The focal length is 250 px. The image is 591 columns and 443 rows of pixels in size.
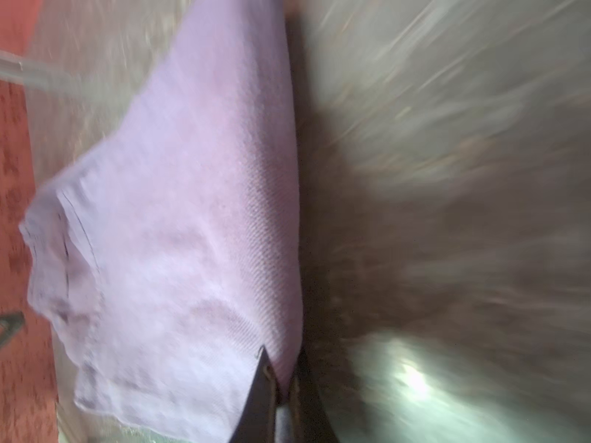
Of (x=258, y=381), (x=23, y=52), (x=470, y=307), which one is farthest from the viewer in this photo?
(x=23, y=52)

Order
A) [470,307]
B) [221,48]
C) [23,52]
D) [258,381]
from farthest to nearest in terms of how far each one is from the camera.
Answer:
[23,52] → [221,48] → [470,307] → [258,381]

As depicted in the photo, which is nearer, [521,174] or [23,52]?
[521,174]

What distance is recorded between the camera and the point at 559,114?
7.9 centimetres

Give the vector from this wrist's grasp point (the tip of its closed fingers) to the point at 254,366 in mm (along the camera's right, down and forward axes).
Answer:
(-17, 26, 42)

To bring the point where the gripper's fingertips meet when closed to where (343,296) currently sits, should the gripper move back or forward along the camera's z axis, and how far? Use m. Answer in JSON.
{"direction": "forward", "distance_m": 0.026}

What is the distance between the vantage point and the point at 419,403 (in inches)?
4.19

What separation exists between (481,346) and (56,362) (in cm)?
77.9

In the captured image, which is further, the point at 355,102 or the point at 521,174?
the point at 355,102

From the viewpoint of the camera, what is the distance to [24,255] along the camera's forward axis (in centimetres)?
53.3

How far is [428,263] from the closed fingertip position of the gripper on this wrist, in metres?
0.067

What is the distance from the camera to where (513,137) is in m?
0.085

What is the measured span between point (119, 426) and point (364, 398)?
13.37 inches

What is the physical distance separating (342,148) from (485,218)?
5.9 centimetres

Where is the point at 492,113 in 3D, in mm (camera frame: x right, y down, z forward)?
(65, -34, 87)

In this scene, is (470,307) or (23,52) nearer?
(470,307)

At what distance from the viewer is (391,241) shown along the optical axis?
10.8 centimetres

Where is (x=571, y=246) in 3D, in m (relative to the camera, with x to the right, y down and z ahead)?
(0.081, 0.007, 0.080)

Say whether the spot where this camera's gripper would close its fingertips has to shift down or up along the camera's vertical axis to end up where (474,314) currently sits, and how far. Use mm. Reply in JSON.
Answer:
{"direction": "up", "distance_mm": 18}

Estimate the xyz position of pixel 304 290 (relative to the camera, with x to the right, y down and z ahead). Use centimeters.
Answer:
(0.4, 3.4, 13.3)

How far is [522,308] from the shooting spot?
3.42 inches

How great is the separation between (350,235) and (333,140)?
0.042 meters

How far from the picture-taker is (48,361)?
1.789 ft

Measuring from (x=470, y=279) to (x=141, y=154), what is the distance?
0.211m

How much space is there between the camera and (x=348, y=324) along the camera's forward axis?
121 millimetres

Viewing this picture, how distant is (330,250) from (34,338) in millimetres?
774

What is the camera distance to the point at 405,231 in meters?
0.104
